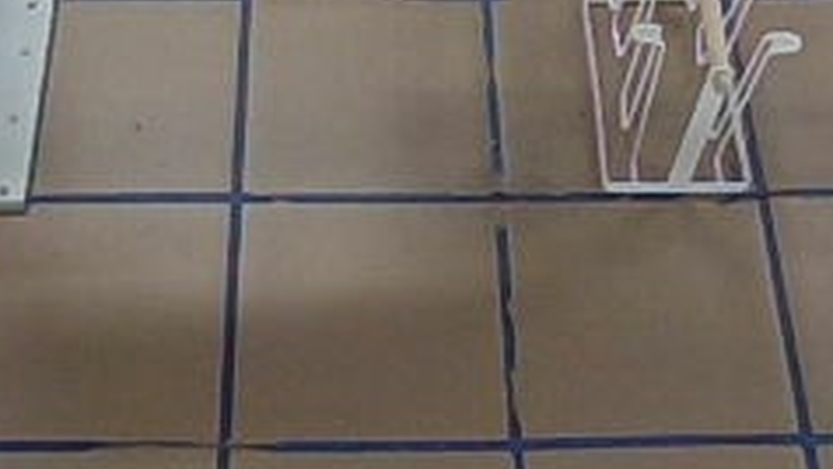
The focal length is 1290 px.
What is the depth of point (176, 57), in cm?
125.7
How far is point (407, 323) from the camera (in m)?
1.115
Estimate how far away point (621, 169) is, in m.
1.185
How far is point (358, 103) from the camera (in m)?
1.233
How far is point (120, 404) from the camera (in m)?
1.082
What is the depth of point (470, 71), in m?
1.252
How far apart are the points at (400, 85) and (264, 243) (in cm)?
21.5
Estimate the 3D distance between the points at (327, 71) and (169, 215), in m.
0.217
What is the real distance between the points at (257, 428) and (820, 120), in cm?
60.5
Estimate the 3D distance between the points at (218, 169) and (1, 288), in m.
0.222
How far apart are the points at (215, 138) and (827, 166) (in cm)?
56.7
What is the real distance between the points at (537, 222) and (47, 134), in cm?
46.4
